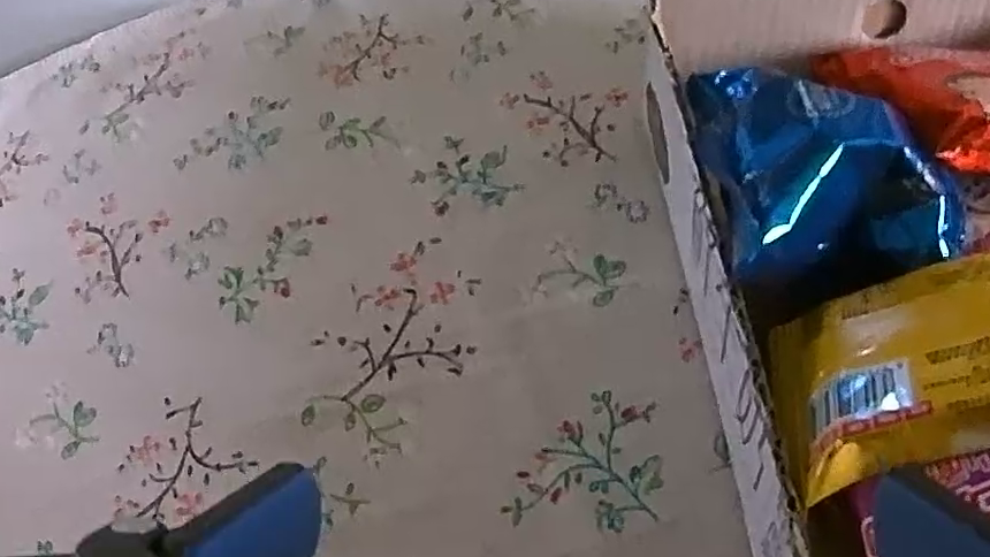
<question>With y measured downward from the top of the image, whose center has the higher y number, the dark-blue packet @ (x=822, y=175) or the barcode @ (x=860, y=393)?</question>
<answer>the barcode</answer>
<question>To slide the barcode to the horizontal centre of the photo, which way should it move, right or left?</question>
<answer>left</answer>
